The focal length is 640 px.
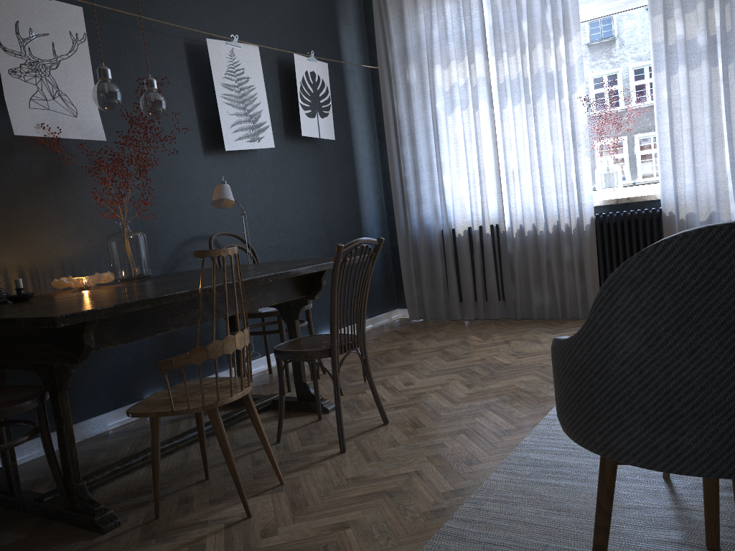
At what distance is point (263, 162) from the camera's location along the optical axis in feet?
14.0

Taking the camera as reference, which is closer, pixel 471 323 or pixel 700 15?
pixel 700 15

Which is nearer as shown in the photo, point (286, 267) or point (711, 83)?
point (286, 267)

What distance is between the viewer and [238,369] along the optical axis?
10.9ft

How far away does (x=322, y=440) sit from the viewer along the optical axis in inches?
104

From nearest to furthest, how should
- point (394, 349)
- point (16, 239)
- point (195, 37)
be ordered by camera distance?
point (16, 239) < point (195, 37) < point (394, 349)

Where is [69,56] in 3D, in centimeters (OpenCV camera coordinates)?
(-141, -108, 301)

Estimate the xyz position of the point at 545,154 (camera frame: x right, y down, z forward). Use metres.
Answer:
(1.28, -0.94, 4.58)

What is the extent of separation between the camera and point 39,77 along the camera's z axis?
2.88 m

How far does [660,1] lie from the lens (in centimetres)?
407

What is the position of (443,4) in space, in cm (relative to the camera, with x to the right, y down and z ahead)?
(58, -214, 485)

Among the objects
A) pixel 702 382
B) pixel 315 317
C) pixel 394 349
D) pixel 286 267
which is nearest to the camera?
pixel 702 382

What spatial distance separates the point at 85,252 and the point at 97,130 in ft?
1.95

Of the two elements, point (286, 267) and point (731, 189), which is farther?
point (731, 189)

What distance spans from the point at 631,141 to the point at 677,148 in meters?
0.57

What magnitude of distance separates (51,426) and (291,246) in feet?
6.60

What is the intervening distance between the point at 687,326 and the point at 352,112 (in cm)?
443

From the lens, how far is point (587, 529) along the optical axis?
5.53 feet

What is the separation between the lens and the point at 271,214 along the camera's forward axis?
170 inches

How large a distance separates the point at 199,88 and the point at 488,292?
2576 mm

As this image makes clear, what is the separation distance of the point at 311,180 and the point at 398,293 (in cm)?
143

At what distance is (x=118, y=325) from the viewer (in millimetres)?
2129

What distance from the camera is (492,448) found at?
2336 mm
